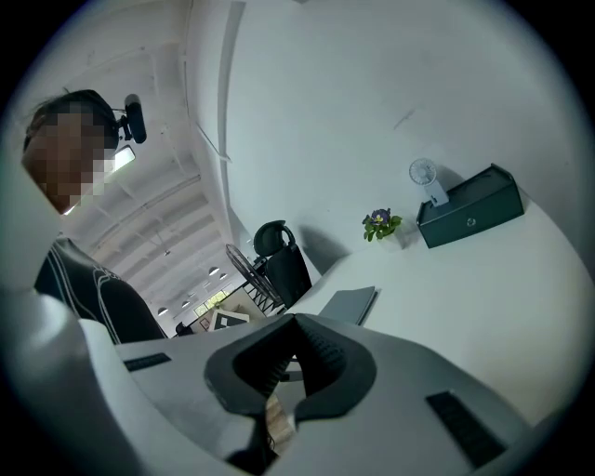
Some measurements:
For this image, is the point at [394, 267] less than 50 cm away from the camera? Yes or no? Yes
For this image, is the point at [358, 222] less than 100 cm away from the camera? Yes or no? Yes
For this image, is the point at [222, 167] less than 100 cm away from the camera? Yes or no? No
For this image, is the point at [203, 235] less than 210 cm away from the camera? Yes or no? No
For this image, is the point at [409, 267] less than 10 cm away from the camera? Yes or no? No
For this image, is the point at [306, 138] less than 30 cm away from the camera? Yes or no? No
